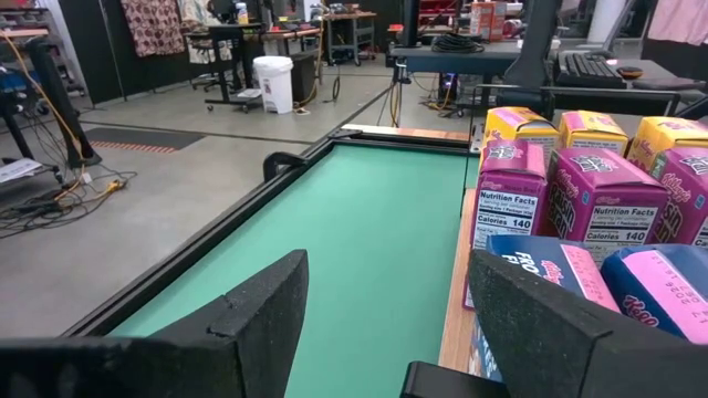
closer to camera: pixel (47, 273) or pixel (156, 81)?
pixel (47, 273)
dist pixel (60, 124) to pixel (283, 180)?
7.8 feet
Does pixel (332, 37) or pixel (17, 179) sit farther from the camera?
pixel (332, 37)
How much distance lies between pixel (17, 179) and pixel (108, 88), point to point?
6.5 feet
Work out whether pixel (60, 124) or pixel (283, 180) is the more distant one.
pixel (60, 124)
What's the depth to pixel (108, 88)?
12.0 feet
